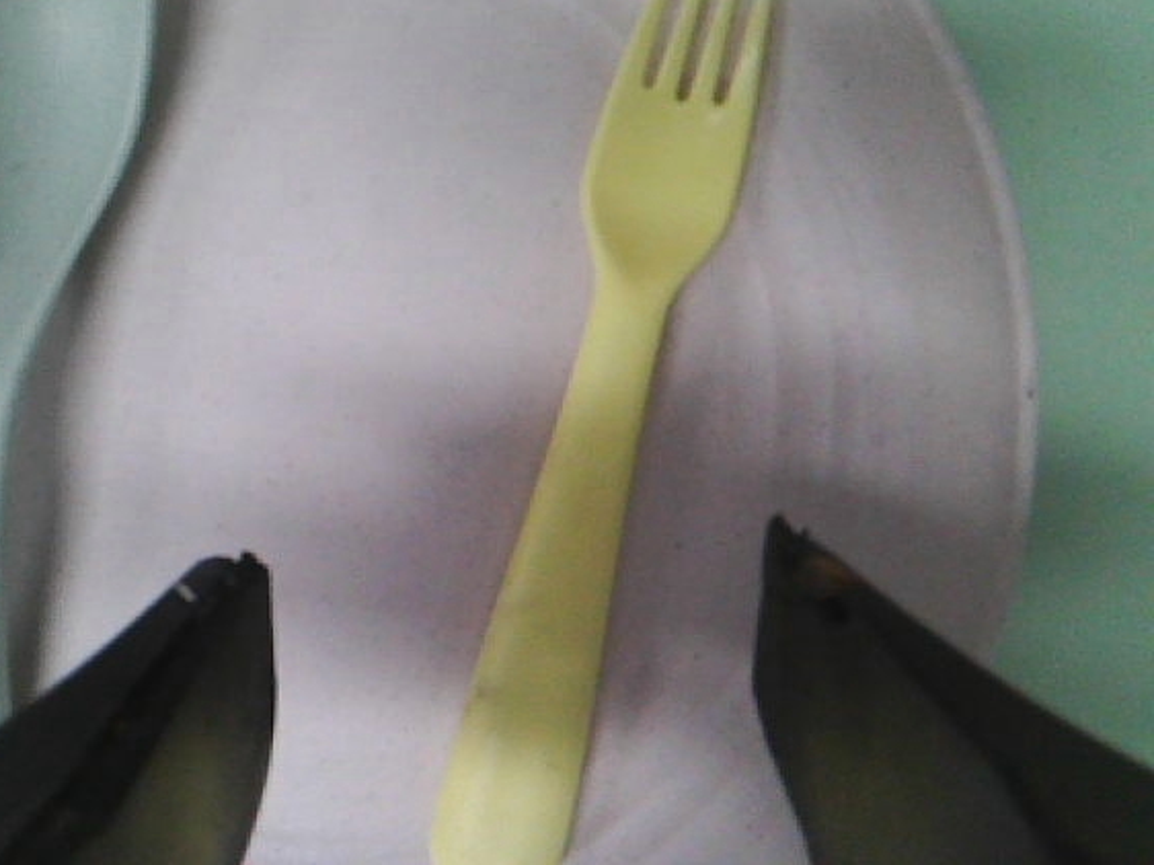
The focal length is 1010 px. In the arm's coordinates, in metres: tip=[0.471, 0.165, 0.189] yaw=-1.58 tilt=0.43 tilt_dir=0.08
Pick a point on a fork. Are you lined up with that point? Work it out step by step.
Fork: pixel (610, 422)
Going straight down, the gripper lands at: (526, 560)
Error right in the picture ≈ 0.014 m
Error up in the picture ≈ 0.022 m
Picture right, in the arm's axes = (cos(yaw), sin(yaw)) = (cos(-1.58), sin(-1.58)) = (-0.009, -1.000)
Picture up, in the arm's axes = (-sin(yaw), cos(yaw)) = (1.000, -0.009)
Move = error right × picture right + error up × picture up = 0.014 × (-0.009, -1.000) + 0.022 × (1.000, -0.009) = (0.022, -0.014) m
Goal = tip + move = (0.471, 0.165) + (0.022, -0.014) = (0.493, 0.151) m
Length of the move = √(0.022² + (-0.014)²) = 0.026 m
Lined up (within 0.02 m)? 0.026 ≥ 0.02, so no
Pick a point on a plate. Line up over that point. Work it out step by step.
Plate: pixel (335, 290)
Going straight down, the gripper lands at: (526, 560)
Error right in the picture ≈ -0.033 m
Error up in the picture ≈ 0.047 m
Picture right, in the arm's axes = (cos(yaw), sin(yaw)) = (cos(-1.58), sin(-1.58)) = (-0.009, -1.000)
Picture up, in the arm's axes = (-sin(yaw), cos(yaw)) = (1.000, -0.009)
Move = error right × picture right + error up × picture up = -0.033 × (-0.009, -1.000) + 0.047 × (1.000, -0.009) = (0.047, 0.033) m
Goal = tip + move = (0.471, 0.165) + (0.047, 0.033) = (0.518, 0.198) m
Length of the move = √(0.047² + 0.033²) = 0.057 m
Lined up to begin with (within 0.02 m)? 0.057 ≥ 0.02, so no
